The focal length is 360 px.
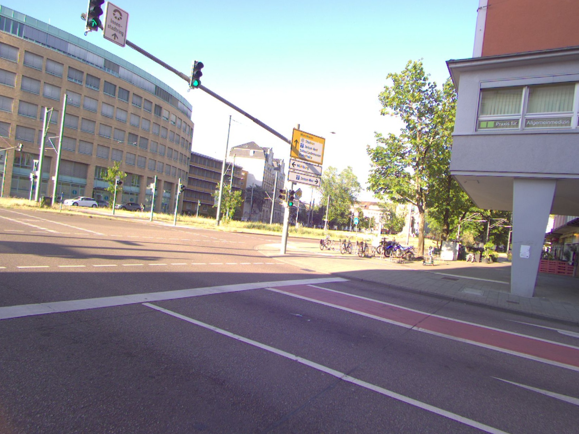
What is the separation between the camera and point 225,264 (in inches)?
445

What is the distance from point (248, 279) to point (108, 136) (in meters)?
64.9

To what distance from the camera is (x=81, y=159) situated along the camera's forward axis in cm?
6076

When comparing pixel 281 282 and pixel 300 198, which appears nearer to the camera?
pixel 281 282

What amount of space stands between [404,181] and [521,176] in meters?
12.5

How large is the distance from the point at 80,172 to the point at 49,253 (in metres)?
60.3

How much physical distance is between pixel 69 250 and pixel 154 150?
69.1 meters

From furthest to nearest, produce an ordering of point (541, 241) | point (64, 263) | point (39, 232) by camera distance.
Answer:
point (39, 232) → point (541, 241) → point (64, 263)

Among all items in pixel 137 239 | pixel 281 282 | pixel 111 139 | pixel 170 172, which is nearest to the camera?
pixel 281 282

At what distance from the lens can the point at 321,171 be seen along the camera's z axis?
18482mm

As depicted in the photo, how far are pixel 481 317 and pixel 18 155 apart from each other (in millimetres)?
70666

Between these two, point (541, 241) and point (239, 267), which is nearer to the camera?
point (239, 267)

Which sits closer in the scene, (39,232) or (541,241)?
(541,241)

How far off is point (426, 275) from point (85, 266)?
45.1 ft

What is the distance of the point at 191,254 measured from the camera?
41.8 feet

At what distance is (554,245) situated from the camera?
39.8 m

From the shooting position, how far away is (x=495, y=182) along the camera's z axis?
13.7 metres

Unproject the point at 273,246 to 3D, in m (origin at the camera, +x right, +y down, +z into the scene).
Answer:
(-0.95, 1.75, 22.24)

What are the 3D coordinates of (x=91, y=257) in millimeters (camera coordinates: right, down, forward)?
(-4997, 983, 9243)

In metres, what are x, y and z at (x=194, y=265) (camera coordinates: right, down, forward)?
(-2.68, 1.33, 10.22)

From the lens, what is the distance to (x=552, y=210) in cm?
1193

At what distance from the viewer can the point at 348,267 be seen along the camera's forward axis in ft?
49.7

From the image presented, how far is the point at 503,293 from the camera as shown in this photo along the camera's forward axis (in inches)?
476
